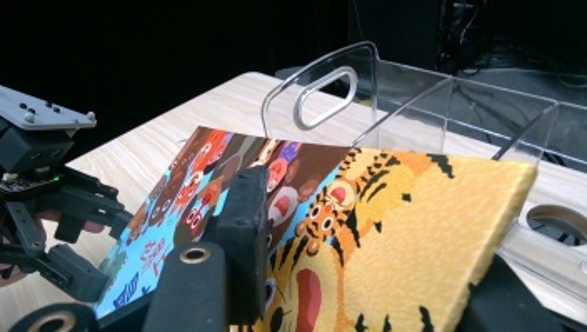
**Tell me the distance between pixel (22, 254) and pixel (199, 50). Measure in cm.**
About 97.1 cm apart.

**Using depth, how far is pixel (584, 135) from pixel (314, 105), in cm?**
The distance is about 35.1 cm.

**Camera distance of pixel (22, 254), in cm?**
I'd say 21.3 cm.

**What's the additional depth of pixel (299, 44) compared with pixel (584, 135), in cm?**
Depth difference is 118.1 cm.

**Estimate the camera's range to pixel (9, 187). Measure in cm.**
About 23.8 cm.

